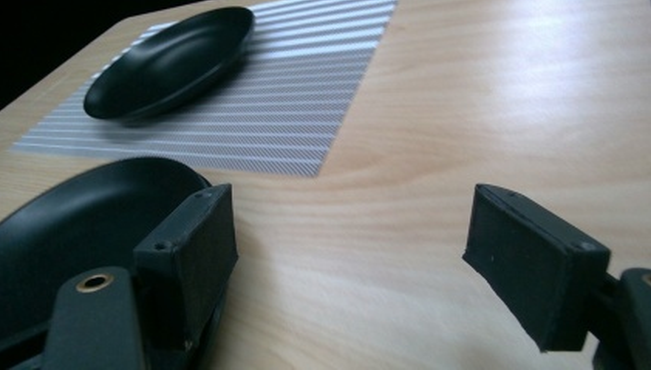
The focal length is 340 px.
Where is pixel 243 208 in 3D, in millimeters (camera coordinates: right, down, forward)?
(-55, 16, 226)

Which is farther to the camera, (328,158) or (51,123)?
(51,123)

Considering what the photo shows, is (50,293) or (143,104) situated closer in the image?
(50,293)

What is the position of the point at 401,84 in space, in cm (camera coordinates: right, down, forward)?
(5.8, -7.7, 25.6)

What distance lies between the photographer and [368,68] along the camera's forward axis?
0.284 meters

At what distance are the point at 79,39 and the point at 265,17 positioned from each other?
1.185m

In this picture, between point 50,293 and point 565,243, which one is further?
point 50,293

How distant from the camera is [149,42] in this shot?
440mm

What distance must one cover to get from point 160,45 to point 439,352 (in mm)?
474

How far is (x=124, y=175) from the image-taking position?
0.258 meters

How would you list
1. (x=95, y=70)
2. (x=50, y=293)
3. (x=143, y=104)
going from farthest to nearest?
(x=95, y=70) → (x=143, y=104) → (x=50, y=293)

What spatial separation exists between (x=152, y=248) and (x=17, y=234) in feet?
0.858

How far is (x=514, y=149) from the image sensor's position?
0.186 meters

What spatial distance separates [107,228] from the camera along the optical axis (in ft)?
0.800

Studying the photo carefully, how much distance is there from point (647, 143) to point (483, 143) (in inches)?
2.86

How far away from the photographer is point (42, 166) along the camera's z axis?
362 mm

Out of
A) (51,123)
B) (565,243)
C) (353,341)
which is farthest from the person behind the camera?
(51,123)

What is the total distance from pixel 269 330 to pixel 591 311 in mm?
136

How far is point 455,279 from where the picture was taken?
0.501ft

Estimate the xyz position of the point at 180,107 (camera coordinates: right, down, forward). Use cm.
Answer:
(-15.1, -8.1, 34.8)

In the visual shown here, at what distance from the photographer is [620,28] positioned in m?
0.219

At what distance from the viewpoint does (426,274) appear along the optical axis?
6.23 inches

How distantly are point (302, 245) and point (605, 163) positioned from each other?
6.27 inches
